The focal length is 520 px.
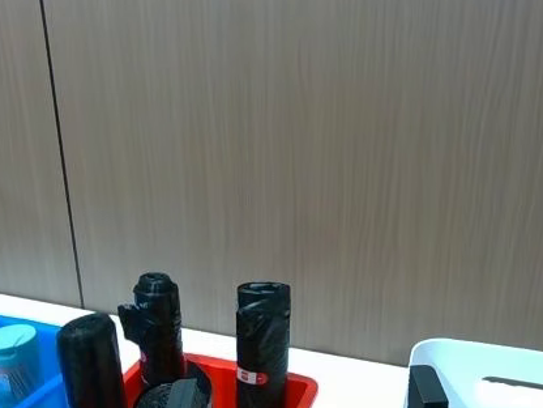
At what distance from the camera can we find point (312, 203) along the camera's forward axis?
1.938 ft

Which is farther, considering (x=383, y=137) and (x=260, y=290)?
(x=383, y=137)

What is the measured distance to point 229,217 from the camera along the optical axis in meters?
0.633

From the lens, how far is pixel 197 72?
59.9cm

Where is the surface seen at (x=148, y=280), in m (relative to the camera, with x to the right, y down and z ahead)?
(-0.108, 0.067, 0.454)

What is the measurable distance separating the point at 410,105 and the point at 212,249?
29.8cm

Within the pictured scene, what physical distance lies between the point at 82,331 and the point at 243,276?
304mm

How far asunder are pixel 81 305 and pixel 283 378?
0.426 meters

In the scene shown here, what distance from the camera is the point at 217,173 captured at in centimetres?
62.3

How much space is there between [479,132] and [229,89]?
27.5 centimetres

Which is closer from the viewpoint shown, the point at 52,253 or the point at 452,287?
the point at 452,287

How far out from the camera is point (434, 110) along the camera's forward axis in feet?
1.694

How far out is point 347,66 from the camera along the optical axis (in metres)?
0.536

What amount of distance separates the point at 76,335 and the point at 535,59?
45.7cm

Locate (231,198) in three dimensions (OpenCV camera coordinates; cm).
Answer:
(-4.8, -0.7, 62.5)

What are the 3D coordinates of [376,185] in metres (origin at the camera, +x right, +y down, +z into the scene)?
(0.115, -0.020, 0.559)

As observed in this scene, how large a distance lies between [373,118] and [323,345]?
0.288m

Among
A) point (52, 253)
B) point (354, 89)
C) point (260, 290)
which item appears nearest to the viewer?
point (260, 290)

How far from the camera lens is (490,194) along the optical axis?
0.518 meters

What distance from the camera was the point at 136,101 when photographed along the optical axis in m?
0.637

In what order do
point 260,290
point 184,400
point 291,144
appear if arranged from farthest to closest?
point 291,144
point 260,290
point 184,400

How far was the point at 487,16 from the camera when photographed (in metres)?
0.476
